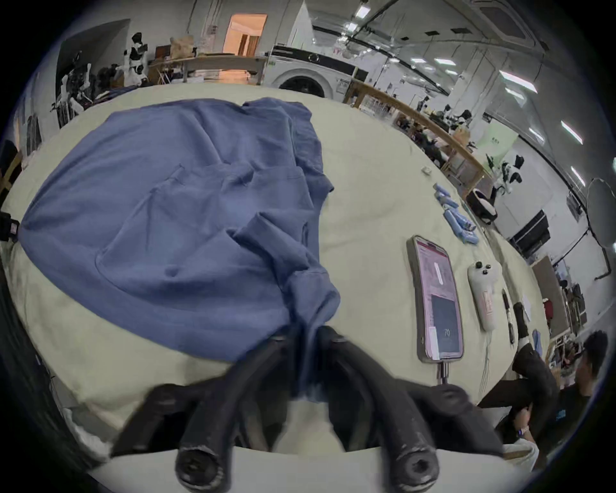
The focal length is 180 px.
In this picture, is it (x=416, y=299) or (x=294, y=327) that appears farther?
(x=416, y=299)

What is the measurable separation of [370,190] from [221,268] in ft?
0.804

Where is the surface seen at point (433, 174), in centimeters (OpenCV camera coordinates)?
(42.8, -24.4, 49.5)

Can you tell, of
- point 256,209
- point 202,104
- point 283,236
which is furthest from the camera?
point 202,104

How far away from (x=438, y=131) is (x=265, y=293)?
5.595ft

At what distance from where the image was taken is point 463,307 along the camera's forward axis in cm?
19.1

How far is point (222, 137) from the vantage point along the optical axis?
17.7 centimetres

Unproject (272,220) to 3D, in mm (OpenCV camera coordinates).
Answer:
(-23, -17, 118)

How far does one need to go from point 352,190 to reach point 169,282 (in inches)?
9.47

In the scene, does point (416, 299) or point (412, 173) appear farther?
point (412, 173)

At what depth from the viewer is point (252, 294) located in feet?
0.327

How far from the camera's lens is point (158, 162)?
131 mm

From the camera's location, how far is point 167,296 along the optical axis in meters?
0.081

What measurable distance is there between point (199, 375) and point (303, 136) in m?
0.338

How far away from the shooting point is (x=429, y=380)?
4.82 inches

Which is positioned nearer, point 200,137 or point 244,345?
point 244,345

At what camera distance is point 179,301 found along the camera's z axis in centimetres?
8.4

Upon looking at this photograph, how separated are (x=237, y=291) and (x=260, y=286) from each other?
0.014m

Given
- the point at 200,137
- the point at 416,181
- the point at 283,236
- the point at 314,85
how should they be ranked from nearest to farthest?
the point at 283,236
the point at 200,137
the point at 416,181
the point at 314,85

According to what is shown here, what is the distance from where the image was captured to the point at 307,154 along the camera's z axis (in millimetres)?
244

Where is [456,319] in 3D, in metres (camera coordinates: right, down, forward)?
(0.182, 0.089, 0.163)

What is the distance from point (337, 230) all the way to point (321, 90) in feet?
4.372

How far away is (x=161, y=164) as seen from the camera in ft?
0.428
